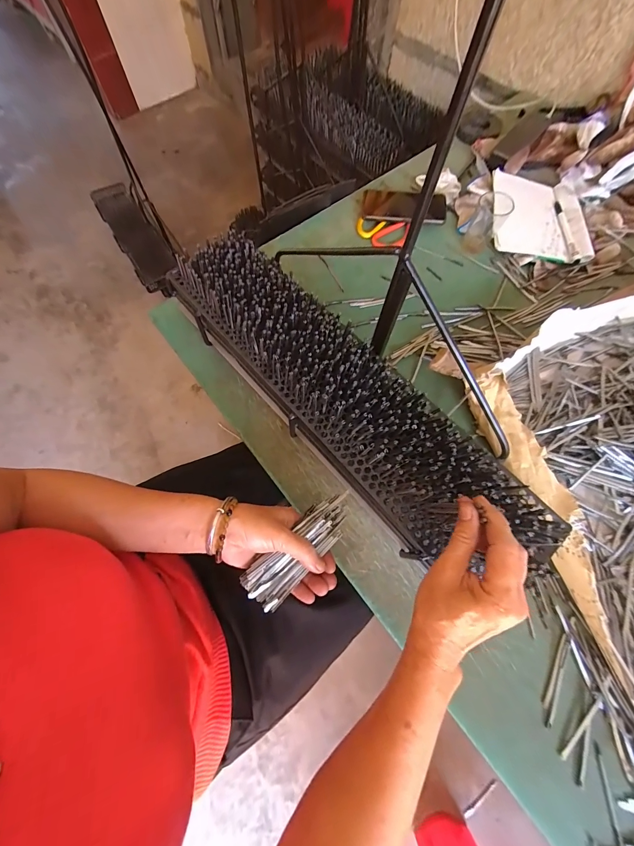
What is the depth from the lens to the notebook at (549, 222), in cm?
59.9
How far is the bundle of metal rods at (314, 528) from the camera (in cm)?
33.9
